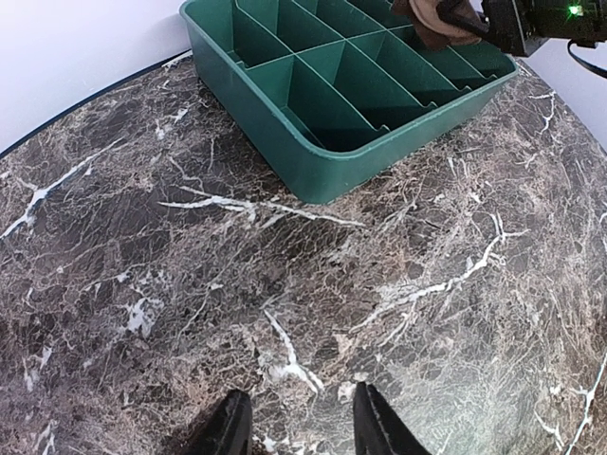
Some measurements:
Q: Say how far the tool tip is from the green tray at (298, 84). A rough figure will do.
A: 25 centimeters
